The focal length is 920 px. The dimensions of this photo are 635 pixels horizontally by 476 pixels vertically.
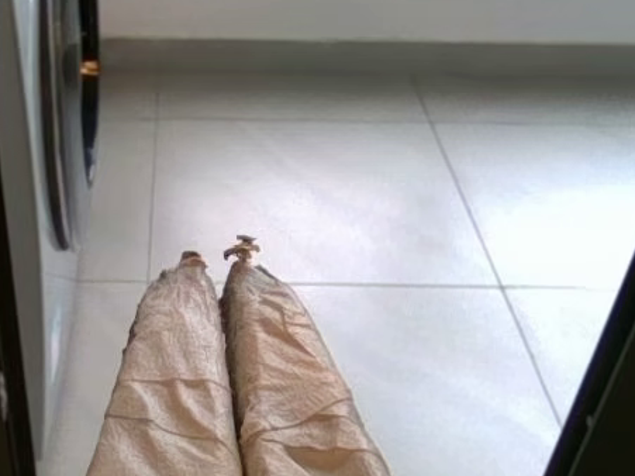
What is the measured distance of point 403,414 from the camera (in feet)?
4.522

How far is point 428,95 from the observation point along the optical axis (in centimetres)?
215.0

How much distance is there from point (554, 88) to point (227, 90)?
0.721 metres

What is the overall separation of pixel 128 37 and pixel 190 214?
58.9 cm

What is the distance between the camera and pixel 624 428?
2.531 feet

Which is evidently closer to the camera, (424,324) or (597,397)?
(597,397)

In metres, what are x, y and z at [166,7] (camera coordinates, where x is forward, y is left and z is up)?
(2.091, 0.345, 0.515)

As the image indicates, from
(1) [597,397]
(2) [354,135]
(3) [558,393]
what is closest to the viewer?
(1) [597,397]

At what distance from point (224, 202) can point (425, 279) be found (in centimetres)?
41.6

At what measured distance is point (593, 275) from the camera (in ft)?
5.574

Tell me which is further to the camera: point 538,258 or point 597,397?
point 538,258

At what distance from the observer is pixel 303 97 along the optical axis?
2.108m

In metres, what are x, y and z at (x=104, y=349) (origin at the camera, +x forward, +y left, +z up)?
(1.431, 0.341, -0.177)

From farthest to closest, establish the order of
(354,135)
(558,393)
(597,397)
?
1. (354,135)
2. (558,393)
3. (597,397)

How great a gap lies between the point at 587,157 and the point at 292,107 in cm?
60.8

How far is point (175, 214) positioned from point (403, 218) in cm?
42.6

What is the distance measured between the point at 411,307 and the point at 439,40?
2.832 feet

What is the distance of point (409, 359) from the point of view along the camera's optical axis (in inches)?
58.19

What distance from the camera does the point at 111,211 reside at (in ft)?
5.691

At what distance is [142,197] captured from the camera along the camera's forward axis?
5.850 feet

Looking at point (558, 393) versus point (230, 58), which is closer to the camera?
point (558, 393)

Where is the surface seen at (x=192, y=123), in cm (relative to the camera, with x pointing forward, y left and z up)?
(200.0, 27.6, 24.8)

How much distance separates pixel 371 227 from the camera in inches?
69.42
